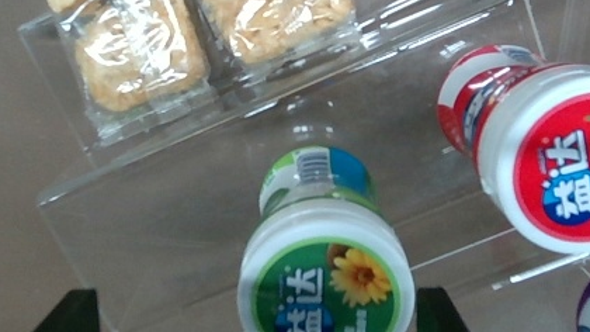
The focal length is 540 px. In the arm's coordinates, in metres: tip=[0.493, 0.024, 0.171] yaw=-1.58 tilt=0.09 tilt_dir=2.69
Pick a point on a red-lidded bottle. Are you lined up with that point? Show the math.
Red-lidded bottle: at (579, 156)
Going straight down, the gripper lands at: (266, 274)
Offset right in the picture ~ 0.091 m
Offset up in the picture ~ 0.037 m
Picture right, in the arm's axes = (cos(yaw), sin(yaw)) = (cos(-1.58), sin(-1.58)) = (-0.009, -1.000)
Picture up, in the arm's axes = (-sin(yaw), cos(yaw)) = (1.000, -0.009)
Move = offset right * picture right + offset up * picture up = 0.091 * (-0.009, -1.000) + 0.037 * (1.000, -0.009) = (0.036, -0.091) m
Target = tip + move = (0.493, 0.024) + (0.036, -0.091) = (0.529, -0.067) m
Length of the move = sqrt(0.036**2 + (-0.091)**2) = 0.098 m
Lined up (within 0.02 m)? 0.098 >= 0.02, so no
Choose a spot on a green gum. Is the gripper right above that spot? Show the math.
Green gum: at (326, 283)
Going straight down, the gripper lands at: (266, 274)
Offset right in the picture ~ 0.018 m
Offset up in the picture ~ -0.003 m
Picture right, in the arm's axes = (cos(yaw), sin(yaw)) = (cos(-1.58), sin(-1.58)) = (-0.009, -1.000)
Picture up, in the arm's axes = (-sin(yaw), cos(yaw)) = (1.000, -0.009)
Move = offset right * picture right + offset up * picture up = 0.018 * (-0.009, -1.000) + (-0.003) * (1.000, -0.009) = (-0.003, -0.018) m
Target = tip + move = (0.493, 0.024) + (-0.003, -0.018) = (0.490, 0.006) m
Length of the move = sqrt((-0.003)**2 + (-0.018)**2) = 0.018 m
Lined up (within 0.02 m)? 0.018 < 0.02, so yes
